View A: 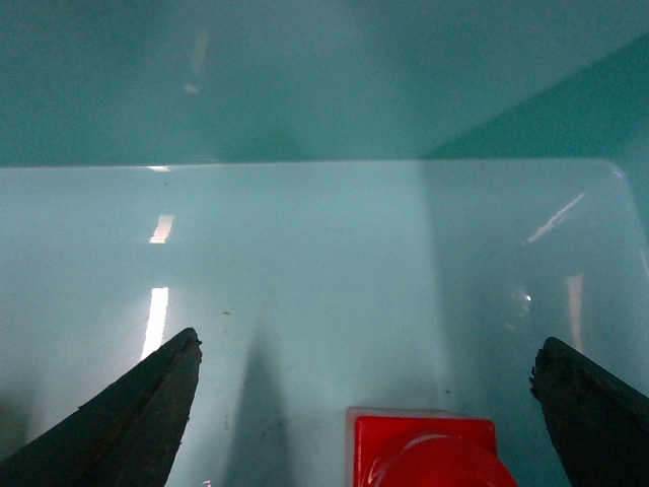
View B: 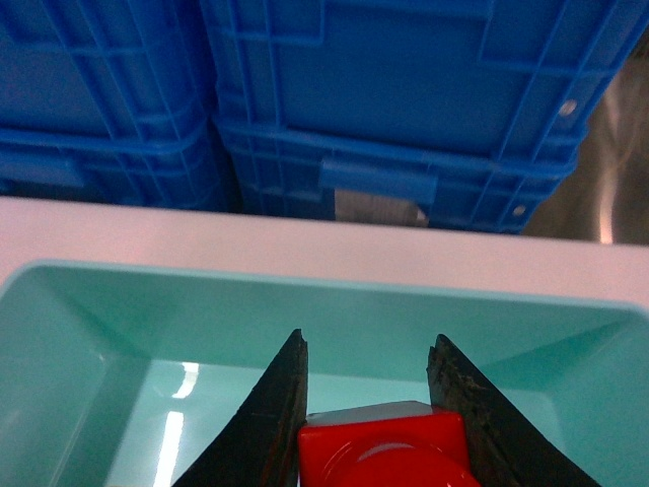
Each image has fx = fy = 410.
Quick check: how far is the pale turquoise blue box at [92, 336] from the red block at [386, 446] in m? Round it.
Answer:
0.23 m
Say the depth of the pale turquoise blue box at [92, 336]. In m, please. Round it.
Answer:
0.25 m
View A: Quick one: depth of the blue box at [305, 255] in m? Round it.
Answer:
0.14 m
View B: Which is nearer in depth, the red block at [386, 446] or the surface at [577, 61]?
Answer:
the red block at [386, 446]
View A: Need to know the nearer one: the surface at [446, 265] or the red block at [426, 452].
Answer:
the red block at [426, 452]
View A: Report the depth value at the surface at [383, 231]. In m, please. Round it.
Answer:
0.14 m
